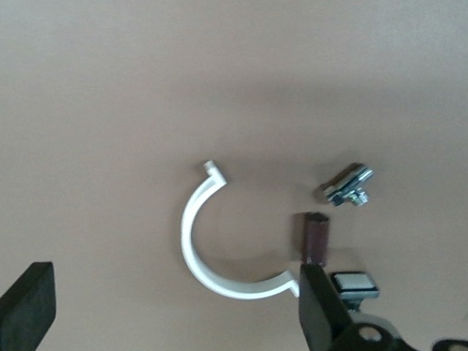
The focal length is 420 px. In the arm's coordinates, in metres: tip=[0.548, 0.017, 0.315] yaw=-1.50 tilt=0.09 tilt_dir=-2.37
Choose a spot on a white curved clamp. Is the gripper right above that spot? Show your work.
White curved clamp: at (283, 281)
Going straight down, the gripper lands at: (177, 140)
Gap right in the picture ≈ 0.124 m
Gap up in the picture ≈ -0.176 m
Picture right, in the arm's axes = (cos(yaw), sin(yaw)) = (cos(-1.50), sin(-1.50)) = (0.071, -0.997)
Picture up, in the arm's axes = (-sin(yaw), cos(yaw)) = (0.997, 0.071)
Move = gap right · picture right + gap up · picture up = 0.124 · (0.071, -0.997) + (-0.176) · (0.997, 0.071) = (-0.167, -0.136) m
Goal = tip + move = (0.548, 0.017) + (-0.167, -0.136) = (0.381, -0.119) m
Distance to move = √((-0.167)² + (-0.136)²) = 0.215 m
Lined up (within 0.02 m)? 0.215 ≥ 0.02, so no
